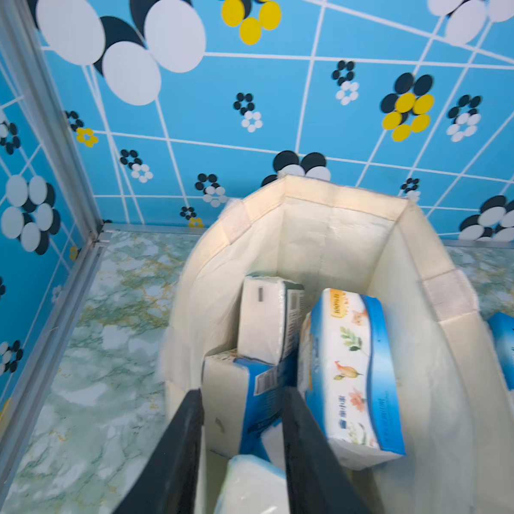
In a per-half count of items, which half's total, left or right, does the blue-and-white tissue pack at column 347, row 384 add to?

right

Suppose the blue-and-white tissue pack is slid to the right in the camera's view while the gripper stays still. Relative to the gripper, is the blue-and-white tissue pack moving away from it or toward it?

away from it

